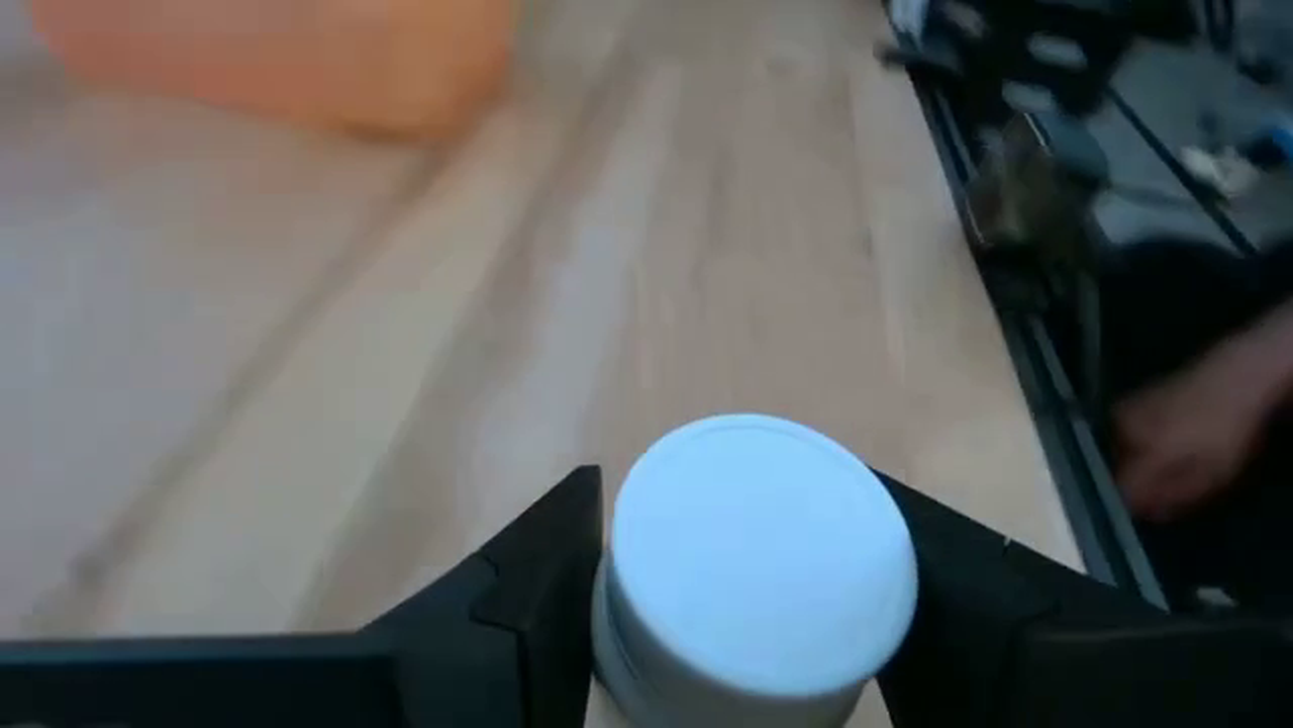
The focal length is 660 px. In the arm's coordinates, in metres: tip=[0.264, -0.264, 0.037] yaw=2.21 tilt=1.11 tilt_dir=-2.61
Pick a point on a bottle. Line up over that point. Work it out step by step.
Bottle: at (378, 67)
Going straight down, the gripper lands at: (649, 611)
Error right in the image ≈ -0.109 m
Error up in the image ≈ 0.193 m
Image right, in the arm's axes = (cos(yaw), sin(yaw)) = (cos(2.21), sin(2.21)) = (-0.597, 0.803)
Image up, in the arm's axes = (-sin(yaw), cos(yaw)) = (-0.803, -0.597)
Move = error right × image right + error up × image up = -0.109 × (-0.597, 0.803) + 0.193 × (-0.803, -0.597) = (-0.090, -0.203) m
New position = tip + move = (0.264, -0.264) + (-0.090, -0.203) = (0.174, -0.467) m
Length of the move = √((-0.090)² + (-0.203)²) = 0.222 m
Lined up before moving (within 0.02 m)? 0.222 ≥ 0.02, so no
